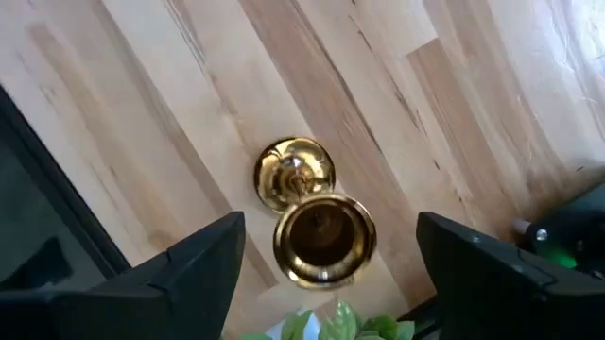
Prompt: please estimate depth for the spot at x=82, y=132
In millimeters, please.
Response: Maybe 233 millimeters.

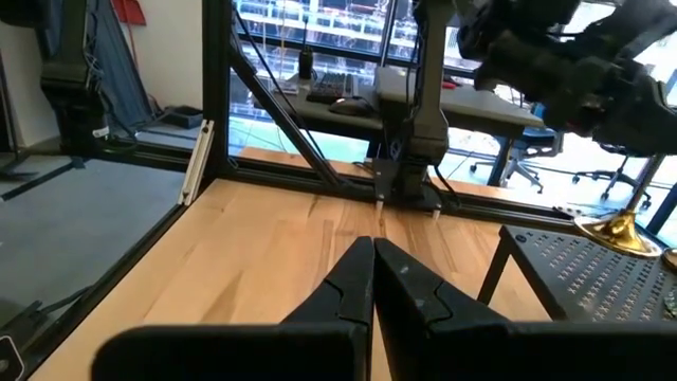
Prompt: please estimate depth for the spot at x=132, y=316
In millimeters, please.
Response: Maybe 341 millimeters.

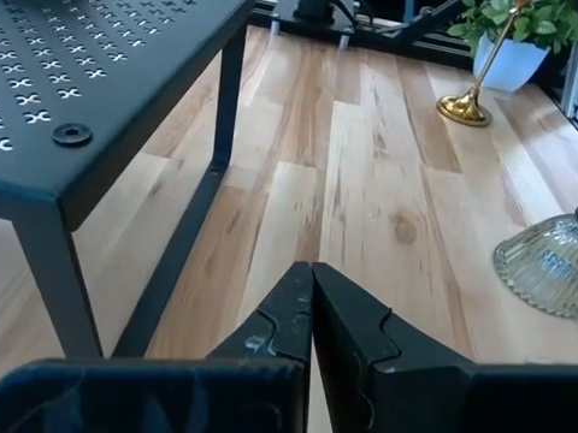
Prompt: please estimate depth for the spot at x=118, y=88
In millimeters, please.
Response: Maybe 124 millimeters.

